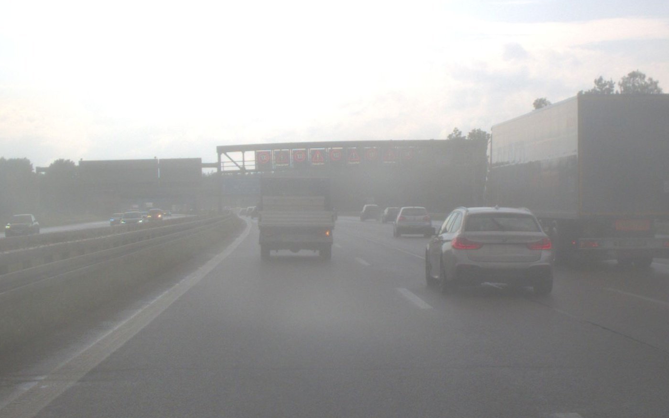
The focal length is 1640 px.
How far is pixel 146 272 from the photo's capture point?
30.2 metres

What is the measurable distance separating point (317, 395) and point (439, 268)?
13238 millimetres

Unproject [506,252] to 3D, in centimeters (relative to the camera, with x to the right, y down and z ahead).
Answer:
(266, 67, 2537)

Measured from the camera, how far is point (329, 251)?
43.4m

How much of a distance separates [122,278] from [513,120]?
1197cm

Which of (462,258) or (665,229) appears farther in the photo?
(665,229)

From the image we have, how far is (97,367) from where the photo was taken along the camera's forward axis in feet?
46.7

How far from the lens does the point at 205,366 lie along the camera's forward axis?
47.6 ft

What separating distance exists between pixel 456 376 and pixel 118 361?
10.4 ft

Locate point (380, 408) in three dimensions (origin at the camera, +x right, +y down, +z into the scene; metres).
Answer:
(0.33, 1.40, 11.59)

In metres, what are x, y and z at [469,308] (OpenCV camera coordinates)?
(2.07, 1.53, 25.28)

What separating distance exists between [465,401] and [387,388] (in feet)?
3.67

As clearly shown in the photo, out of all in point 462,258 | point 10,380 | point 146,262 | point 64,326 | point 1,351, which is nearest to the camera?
point 10,380

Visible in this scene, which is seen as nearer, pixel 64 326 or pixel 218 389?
pixel 218 389

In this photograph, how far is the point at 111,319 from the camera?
20.5 meters

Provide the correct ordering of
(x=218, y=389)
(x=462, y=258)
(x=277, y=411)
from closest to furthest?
(x=277, y=411)
(x=218, y=389)
(x=462, y=258)

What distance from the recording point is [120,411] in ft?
36.5

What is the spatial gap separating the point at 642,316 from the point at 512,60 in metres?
6.31

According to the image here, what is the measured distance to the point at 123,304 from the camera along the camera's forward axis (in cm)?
2273

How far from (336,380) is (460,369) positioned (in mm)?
1353

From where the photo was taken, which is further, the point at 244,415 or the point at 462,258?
the point at 462,258

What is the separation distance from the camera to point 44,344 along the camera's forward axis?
54.5 ft

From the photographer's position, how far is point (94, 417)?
37.1 feet
